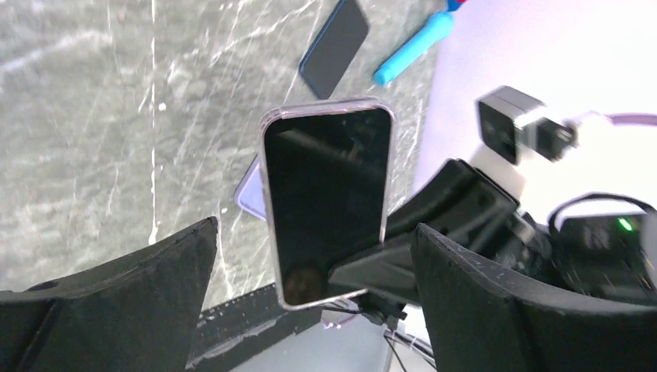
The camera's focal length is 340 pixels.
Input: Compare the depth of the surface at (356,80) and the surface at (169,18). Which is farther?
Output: The surface at (356,80) is further.
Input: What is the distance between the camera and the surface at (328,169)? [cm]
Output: It's 18.3 centimeters away.
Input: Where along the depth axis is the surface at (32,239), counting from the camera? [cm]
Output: It's roughly 27.8 centimeters from the lens.
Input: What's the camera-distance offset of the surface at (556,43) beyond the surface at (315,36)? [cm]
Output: It's 16.7 centimeters deeper.
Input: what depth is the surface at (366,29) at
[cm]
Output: Roughly 51.9 centimeters.
